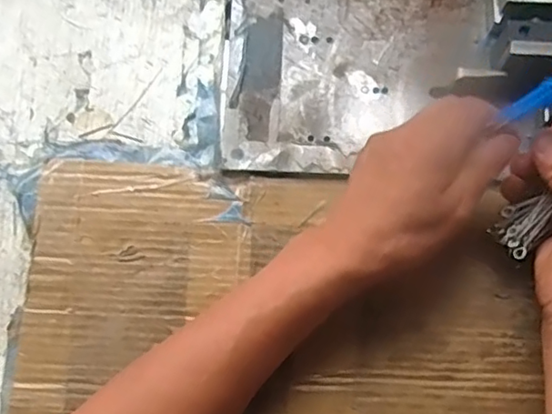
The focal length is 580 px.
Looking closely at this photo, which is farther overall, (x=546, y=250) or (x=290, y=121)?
(x=290, y=121)

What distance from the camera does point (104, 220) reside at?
16.95 inches

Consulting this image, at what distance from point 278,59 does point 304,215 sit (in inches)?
4.87

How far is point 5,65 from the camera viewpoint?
1.597 ft

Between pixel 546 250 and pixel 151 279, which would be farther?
pixel 151 279

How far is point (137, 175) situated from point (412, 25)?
0.243 metres

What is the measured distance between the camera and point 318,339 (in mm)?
392

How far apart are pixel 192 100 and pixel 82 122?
86mm

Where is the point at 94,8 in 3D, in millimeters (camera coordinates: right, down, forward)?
(-147, -156, 500)

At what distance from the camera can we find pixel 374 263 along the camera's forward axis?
349 mm

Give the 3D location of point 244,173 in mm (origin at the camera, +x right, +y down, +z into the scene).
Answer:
(-23, -22, 440)

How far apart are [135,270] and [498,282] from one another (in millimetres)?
260

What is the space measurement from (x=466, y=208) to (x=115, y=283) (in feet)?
0.803

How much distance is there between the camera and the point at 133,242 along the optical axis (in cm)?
42.7

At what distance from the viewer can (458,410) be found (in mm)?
385

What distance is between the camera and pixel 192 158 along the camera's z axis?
1.483 feet

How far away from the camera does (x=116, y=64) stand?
18.95 inches

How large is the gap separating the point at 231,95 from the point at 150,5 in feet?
0.364

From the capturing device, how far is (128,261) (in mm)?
422

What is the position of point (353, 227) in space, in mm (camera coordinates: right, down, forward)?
(47, 15, 356)
